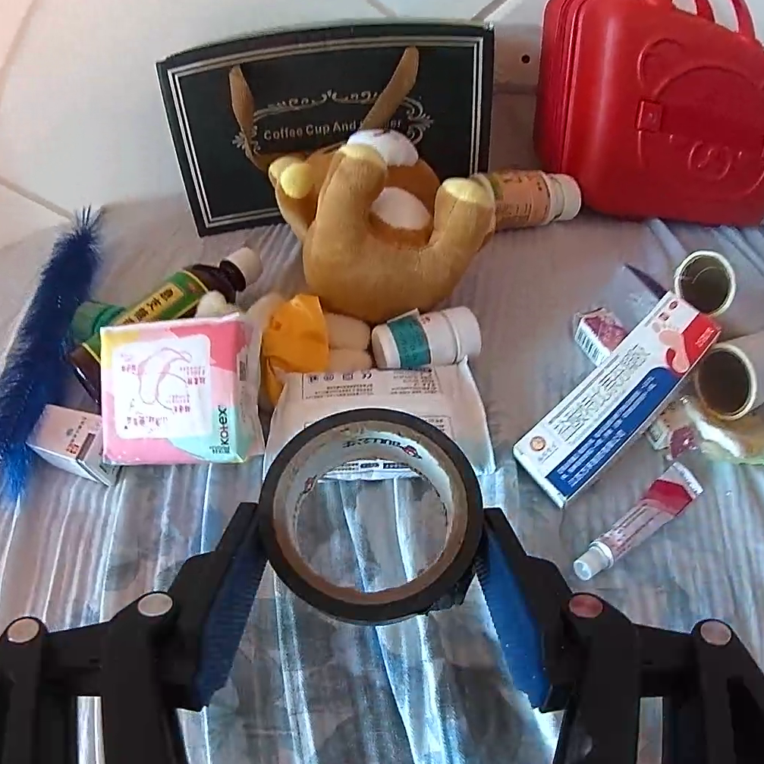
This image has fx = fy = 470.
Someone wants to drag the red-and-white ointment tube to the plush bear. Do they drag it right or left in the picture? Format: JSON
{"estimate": "left"}
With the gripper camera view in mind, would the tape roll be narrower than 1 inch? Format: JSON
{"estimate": false}
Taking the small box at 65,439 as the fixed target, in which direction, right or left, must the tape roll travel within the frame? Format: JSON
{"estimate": "left"}
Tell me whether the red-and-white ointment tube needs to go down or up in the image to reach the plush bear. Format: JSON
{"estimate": "up"}
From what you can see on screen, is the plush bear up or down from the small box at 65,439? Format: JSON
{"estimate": "up"}
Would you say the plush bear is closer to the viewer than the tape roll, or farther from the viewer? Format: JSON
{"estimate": "farther"}
